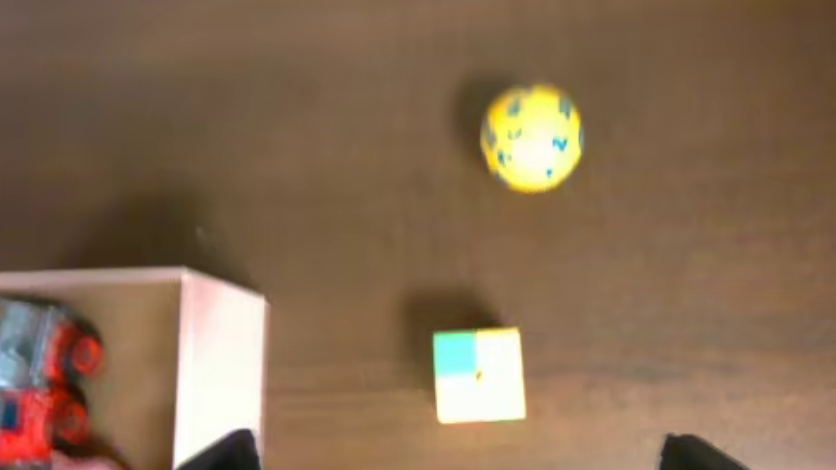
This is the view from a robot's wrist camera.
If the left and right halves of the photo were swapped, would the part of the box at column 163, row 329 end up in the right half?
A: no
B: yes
B
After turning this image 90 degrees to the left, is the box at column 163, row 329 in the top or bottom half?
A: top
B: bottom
B
